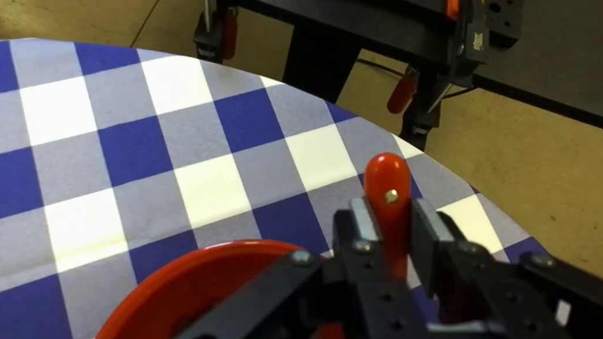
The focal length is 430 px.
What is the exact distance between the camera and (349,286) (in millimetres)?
111

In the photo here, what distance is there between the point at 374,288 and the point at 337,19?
0.295m

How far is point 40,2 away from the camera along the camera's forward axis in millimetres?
1167

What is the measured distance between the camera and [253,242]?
0.227 m

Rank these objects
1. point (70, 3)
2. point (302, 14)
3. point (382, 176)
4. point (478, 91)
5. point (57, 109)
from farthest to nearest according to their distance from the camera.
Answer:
point (478, 91) > point (70, 3) > point (302, 14) > point (57, 109) > point (382, 176)

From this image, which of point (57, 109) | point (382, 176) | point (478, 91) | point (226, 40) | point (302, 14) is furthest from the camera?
point (478, 91)

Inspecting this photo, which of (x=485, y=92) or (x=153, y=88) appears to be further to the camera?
(x=485, y=92)

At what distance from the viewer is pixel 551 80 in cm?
36.3

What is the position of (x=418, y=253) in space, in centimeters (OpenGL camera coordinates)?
(4.3, -3.1, -15.5)

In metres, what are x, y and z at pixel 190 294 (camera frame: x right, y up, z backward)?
(-0.061, -0.069, -0.234)

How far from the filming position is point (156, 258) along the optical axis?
0.873 feet

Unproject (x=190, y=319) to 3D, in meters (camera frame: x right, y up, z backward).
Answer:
(-0.065, -0.087, -0.247)

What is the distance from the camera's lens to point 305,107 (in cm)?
32.5

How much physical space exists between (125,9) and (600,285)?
131.7cm

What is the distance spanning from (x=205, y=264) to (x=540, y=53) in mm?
335

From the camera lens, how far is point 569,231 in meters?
1.179

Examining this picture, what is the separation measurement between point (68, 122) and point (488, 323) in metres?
0.287

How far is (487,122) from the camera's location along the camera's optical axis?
1.273m

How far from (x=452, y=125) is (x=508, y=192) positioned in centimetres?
24.8

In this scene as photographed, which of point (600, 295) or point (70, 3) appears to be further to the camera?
point (70, 3)

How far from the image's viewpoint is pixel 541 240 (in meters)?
1.156

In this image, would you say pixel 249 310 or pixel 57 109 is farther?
pixel 57 109

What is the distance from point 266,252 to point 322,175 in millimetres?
95
